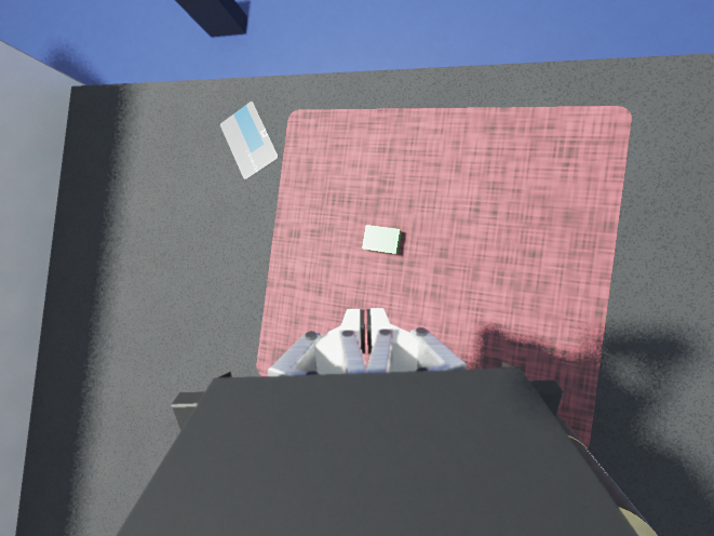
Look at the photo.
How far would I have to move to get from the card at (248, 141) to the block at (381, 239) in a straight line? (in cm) Approx. 21.9 cm
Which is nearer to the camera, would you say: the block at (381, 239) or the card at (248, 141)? The block
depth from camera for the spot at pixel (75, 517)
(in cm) Approx. 45.6 cm
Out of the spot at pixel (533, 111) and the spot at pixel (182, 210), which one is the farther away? The spot at pixel (182, 210)
